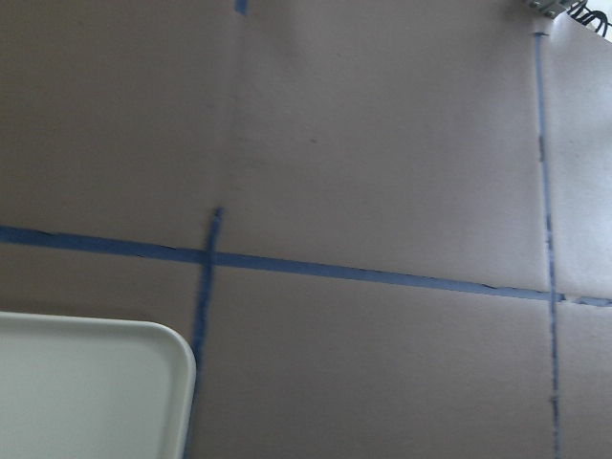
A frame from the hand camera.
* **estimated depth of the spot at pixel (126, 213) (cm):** 29.7
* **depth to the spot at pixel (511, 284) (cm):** 47.5
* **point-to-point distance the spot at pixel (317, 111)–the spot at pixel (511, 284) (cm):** 27.8
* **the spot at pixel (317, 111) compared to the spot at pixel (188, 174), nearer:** spot at pixel (188, 174)
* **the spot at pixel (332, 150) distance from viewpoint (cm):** 38.8
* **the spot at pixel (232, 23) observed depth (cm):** 36.1
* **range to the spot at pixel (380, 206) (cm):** 40.5
